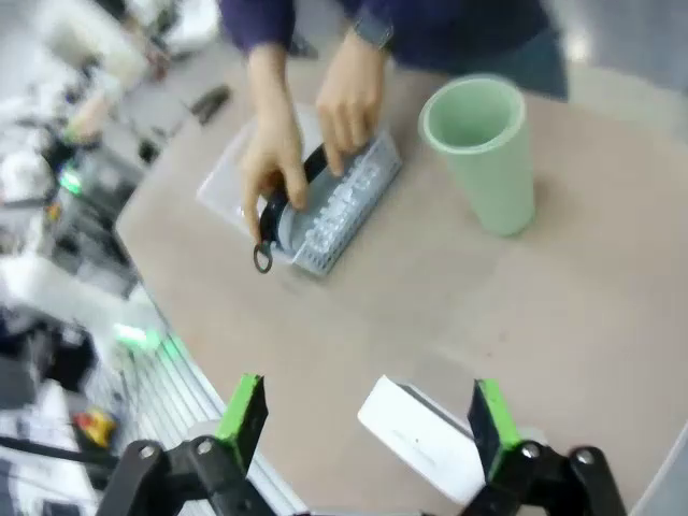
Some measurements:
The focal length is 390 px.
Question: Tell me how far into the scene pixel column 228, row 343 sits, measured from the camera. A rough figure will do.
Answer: 24 in

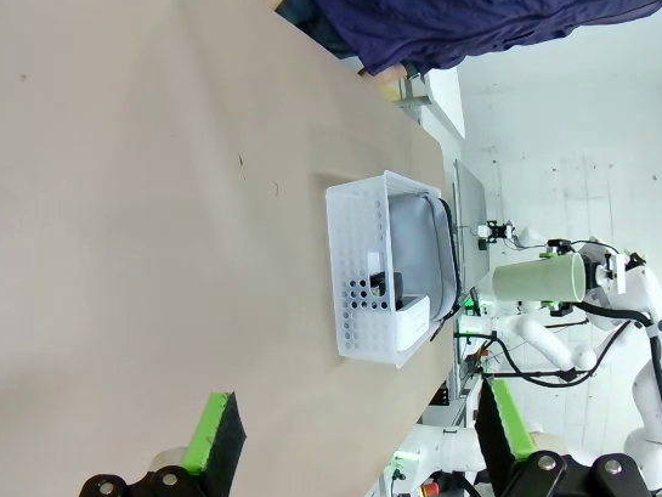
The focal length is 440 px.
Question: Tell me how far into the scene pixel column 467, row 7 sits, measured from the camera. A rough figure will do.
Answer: 18 in

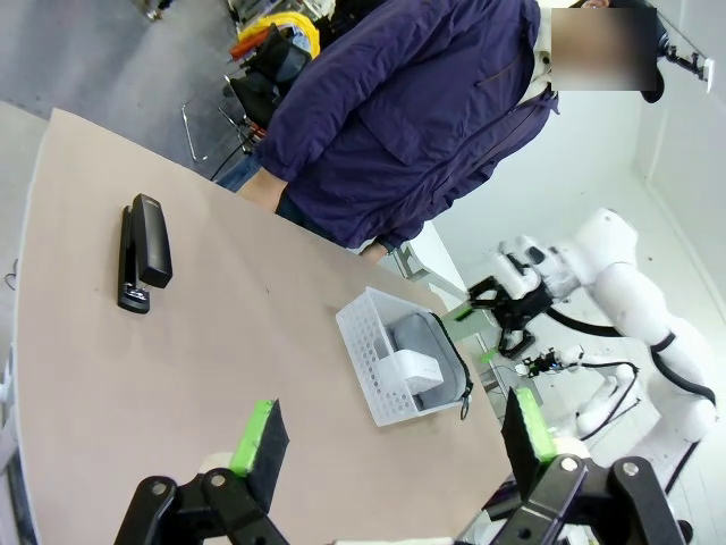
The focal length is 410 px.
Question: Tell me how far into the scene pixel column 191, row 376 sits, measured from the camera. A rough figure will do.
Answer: 14 in

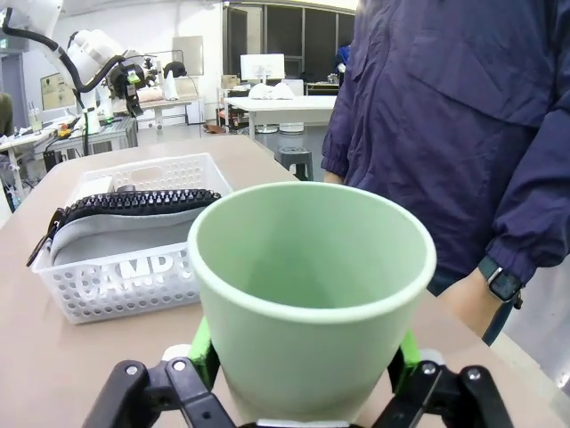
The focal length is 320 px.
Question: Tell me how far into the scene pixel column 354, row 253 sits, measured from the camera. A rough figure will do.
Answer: 5 in

